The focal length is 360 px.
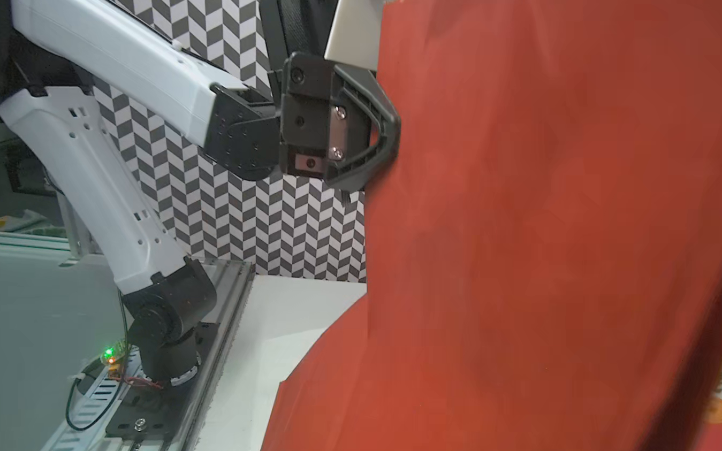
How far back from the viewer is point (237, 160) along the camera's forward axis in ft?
1.071

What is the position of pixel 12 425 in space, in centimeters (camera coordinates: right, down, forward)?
(-38.0, 20.6, 40.0)

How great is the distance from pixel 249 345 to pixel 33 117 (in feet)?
1.151

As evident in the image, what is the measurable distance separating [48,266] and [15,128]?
39.7cm

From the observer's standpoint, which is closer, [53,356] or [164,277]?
[164,277]

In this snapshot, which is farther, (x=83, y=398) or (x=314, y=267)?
(x=314, y=267)

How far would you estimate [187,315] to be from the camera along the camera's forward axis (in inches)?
16.80

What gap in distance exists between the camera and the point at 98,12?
32.8 centimetres

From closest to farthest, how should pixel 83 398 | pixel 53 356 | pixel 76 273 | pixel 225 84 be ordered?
pixel 225 84 < pixel 83 398 < pixel 53 356 < pixel 76 273

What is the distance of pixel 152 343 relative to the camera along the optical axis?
425 millimetres

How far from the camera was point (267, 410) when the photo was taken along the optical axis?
45.4 cm

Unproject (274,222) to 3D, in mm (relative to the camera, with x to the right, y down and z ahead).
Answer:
(-169, -1, 741)

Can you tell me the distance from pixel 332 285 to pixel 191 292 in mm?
341

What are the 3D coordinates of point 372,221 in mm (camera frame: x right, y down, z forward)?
(7, -1, 181)

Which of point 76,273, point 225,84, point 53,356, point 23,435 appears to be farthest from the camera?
point 76,273

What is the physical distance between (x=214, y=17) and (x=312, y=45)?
17.84 inches

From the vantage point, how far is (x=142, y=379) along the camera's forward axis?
0.450 m

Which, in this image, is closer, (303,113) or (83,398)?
(303,113)

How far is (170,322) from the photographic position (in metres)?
0.415

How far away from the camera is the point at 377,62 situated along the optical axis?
0.743 feet

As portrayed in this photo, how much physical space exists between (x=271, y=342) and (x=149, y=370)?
0.170 m

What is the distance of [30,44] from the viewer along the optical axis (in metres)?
0.356

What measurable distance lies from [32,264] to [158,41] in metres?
0.557
